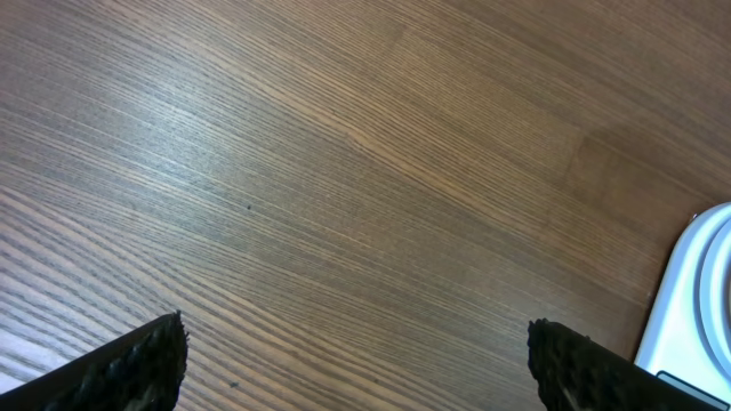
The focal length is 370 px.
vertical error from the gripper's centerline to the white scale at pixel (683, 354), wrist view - Down by 5.5 inches
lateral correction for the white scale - Right
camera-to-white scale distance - 10.4 inches
